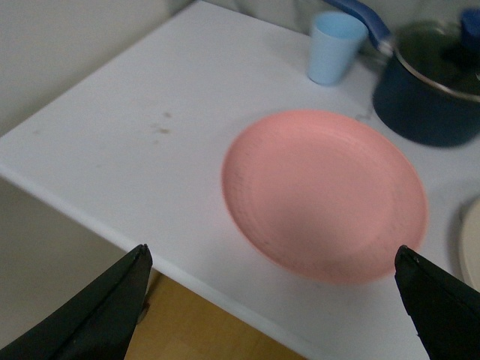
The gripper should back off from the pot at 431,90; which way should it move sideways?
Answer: Left
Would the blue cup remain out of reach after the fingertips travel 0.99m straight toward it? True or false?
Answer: False
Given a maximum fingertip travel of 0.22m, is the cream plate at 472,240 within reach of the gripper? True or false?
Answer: False
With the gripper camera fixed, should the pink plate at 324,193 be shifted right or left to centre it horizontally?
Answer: Left
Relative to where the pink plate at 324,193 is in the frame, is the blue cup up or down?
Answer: Up
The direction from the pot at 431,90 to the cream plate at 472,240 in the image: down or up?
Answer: Down
